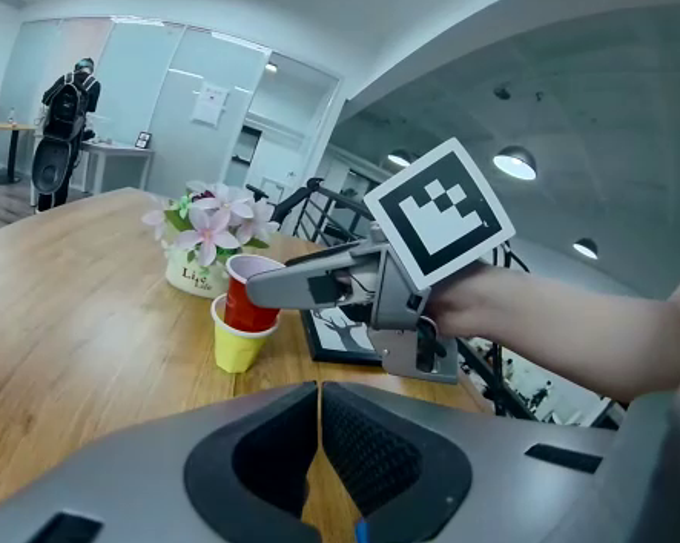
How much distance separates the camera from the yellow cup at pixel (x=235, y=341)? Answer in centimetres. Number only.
21.6
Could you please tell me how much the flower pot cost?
Can't tell from the photo.
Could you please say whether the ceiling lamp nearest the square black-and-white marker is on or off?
The lamp is on.
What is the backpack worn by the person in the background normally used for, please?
Carrying belongings.
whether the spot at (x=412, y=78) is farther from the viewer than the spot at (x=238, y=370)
yes
